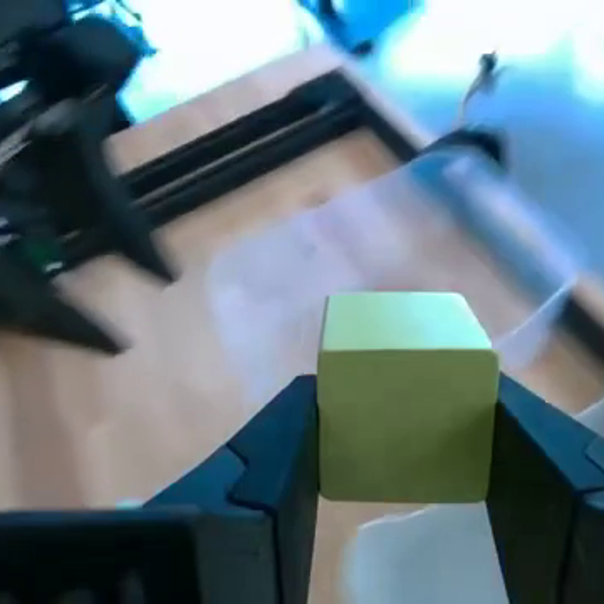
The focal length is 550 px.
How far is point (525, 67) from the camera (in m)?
2.04
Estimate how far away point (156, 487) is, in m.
0.36
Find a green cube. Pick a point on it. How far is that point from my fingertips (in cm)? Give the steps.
Where the fingertips would meet: pixel (393, 396), depth: about 10.9 cm
Green cube: pixel (406, 374), depth: about 9.1 cm
Forward = object depth - fingertip depth = 9.1 - 10.9 = -1.8 cm
Right of the fingertips: about 0.1 cm
Down from the fingertips: about -0.7 cm
Straight-line distance = sqrt(forward^2 + right^2 + down^2) = sqrt((-1.8)^2 + 0.1^2 + (-0.7)^2) = 1.9 cm
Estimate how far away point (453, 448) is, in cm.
9.3
